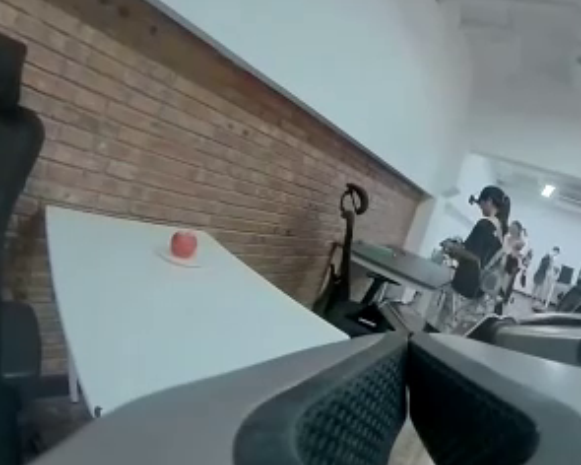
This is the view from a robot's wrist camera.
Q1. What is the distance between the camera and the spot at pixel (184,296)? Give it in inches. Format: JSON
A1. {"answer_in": 30.7}

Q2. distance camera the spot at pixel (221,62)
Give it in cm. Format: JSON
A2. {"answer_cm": 111.8}

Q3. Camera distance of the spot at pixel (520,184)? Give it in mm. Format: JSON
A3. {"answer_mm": 3698}

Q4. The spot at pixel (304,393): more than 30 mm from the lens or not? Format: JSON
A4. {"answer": true}

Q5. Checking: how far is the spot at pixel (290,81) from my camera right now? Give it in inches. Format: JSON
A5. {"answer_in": 47.8}

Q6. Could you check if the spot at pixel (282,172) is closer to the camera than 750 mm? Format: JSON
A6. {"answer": false}

